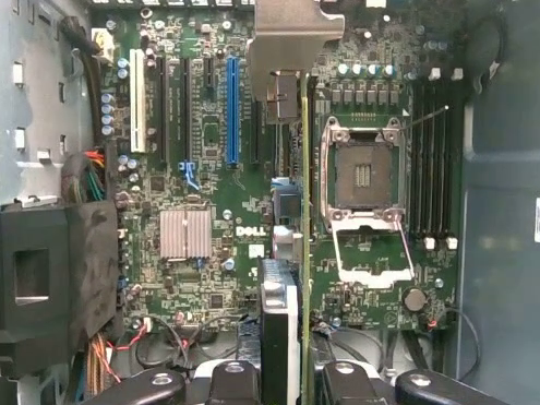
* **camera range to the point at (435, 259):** 39.7 cm
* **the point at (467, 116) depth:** 38.7 cm
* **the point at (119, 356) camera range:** 37.4 cm
